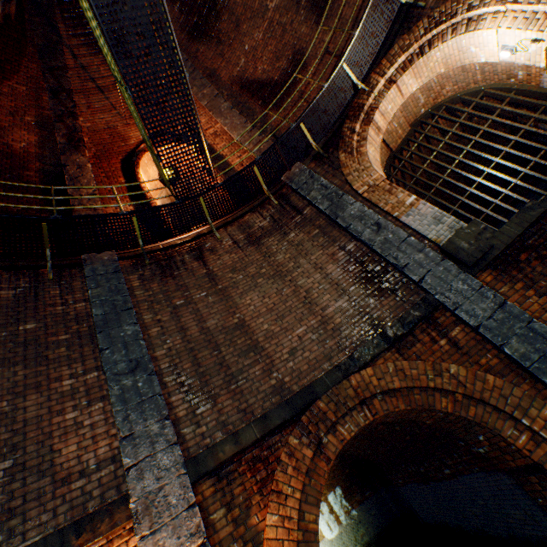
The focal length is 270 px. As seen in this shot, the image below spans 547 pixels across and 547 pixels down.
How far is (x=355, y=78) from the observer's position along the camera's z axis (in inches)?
273

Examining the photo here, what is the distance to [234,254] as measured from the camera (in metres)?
6.86

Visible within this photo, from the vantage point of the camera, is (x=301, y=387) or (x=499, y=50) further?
(x=499, y=50)

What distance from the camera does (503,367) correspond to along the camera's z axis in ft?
13.7

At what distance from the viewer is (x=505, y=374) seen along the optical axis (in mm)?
4125

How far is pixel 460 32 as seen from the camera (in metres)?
5.72

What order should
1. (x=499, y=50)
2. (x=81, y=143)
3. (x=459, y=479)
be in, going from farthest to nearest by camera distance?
1. (x=81, y=143)
2. (x=459, y=479)
3. (x=499, y=50)

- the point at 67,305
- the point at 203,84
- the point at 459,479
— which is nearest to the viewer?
the point at 67,305

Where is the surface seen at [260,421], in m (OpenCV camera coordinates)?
(-0.20, 2.27, 4.19)

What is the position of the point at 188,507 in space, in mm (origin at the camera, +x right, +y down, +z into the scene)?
(-1032, 2838, 3320)

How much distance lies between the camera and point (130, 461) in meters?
3.51

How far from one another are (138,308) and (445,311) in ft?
19.2

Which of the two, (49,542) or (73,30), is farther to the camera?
(73,30)

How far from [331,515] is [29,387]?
17078mm

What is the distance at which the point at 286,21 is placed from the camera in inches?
332

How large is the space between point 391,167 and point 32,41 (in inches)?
463

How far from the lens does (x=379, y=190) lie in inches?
246

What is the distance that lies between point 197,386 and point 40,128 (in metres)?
8.73

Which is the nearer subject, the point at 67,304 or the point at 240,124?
the point at 67,304

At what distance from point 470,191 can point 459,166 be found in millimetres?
6034

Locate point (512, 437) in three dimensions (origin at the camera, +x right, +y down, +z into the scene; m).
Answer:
(3.31, 2.27, 3.79)

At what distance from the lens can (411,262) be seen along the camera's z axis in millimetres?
5227

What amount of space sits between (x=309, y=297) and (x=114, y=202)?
6255 mm
